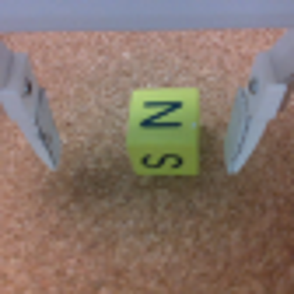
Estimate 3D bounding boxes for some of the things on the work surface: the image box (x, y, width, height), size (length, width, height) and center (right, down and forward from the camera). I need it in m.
yellow letter cube: [126, 88, 74, 87], [0.034, 0.034, 0.034], [0.011, -0.007, 0.195] m

